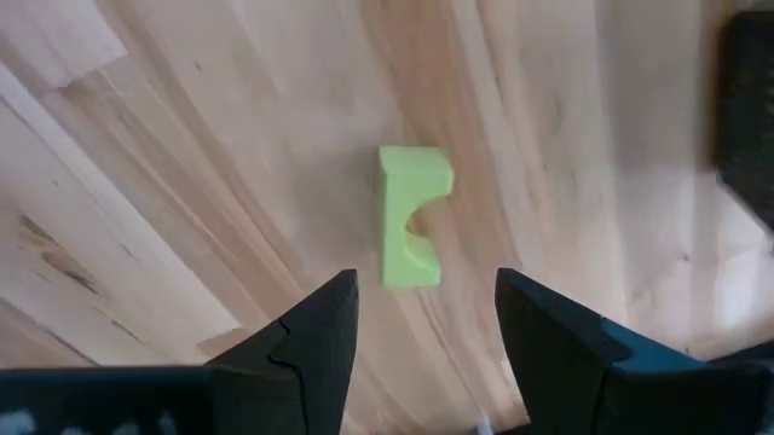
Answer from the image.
> Compute the distance between the fingertips and the yellow-green block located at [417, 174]. In centimetres, please.
6.0 cm from the fingertips.
